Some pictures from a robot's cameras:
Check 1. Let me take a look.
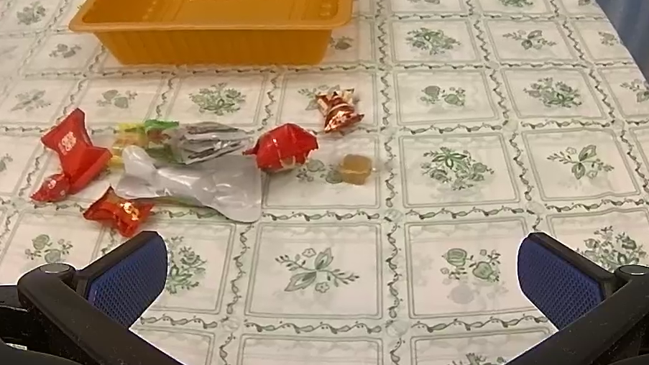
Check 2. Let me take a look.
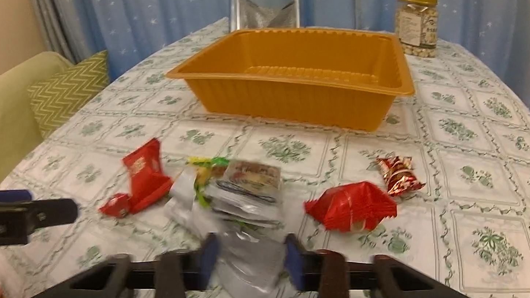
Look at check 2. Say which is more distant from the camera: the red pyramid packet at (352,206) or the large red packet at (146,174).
The large red packet.

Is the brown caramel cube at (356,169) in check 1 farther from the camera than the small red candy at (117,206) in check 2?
Yes.

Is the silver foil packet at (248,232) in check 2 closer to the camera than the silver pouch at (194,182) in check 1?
Yes.

